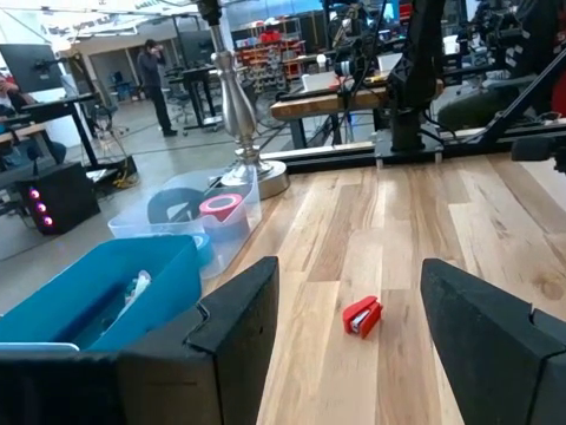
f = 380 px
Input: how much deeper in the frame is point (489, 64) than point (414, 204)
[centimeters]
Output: approximately 118.6 cm
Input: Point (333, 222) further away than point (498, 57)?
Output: no
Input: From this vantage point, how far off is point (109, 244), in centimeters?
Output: approximately 47.8 cm
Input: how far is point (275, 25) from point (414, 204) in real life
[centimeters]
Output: approximately 421.1 cm
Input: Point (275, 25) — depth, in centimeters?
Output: approximately 423.0 cm
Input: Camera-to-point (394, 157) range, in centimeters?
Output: approximately 73.2 cm
